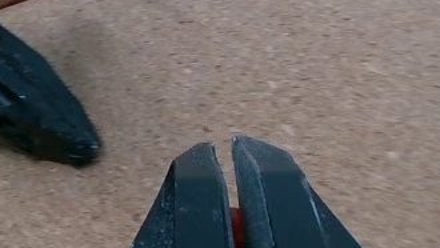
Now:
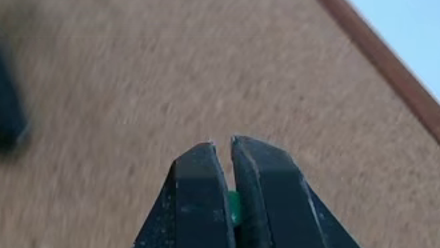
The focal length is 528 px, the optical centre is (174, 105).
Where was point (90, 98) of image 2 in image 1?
[147, 80]
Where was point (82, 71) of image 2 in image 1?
[133, 60]
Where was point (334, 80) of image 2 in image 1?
out of view
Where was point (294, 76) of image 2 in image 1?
[333, 3]
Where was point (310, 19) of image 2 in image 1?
out of view
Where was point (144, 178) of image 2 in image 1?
[219, 131]
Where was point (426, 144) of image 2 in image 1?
out of view
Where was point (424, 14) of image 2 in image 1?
out of view
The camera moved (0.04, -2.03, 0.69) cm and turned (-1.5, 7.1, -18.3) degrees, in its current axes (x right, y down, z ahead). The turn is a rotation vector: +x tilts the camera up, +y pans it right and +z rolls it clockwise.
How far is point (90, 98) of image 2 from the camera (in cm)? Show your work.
Match in image 1: (147, 80)
Lens distortion: small
With the camera's turn undone = (147, 80) rotated by (1.5, -7.1, 18.3) degrees = (93, 48)
Parallax in y = 48 - 98 = -50 px
Pixels from centre = 48 - 105 = -57 px
Depth = (focal length * move down - pixels from centre * move ahead) / parallax = (528 * (-2.03) - (-57) * 0.69) / (-50) = (-1071.84 - (-39.33)) / (-50) = -1032.51 / (-50) = 20.7 cm
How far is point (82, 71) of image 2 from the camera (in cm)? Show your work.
Match in image 1: (133, 60)
Lens distortion: small
With the camera's turn undone = (133, 60) rotated by (1.5, -7.1, 18.3) degrees = (86, 24)
Parallax in y = 24 - 71 = -47 px
Pixels from centre = 24 - 105 = -81 px
Depth = (focal length * move down - pixels from centre * move ahead) / parallax = (528 * (-2.03) - (-81) * 0.69) / (-47) = (-1071.84 - (-55.89)) / (-47) = -1015.95 / (-47) = 21.6 cm
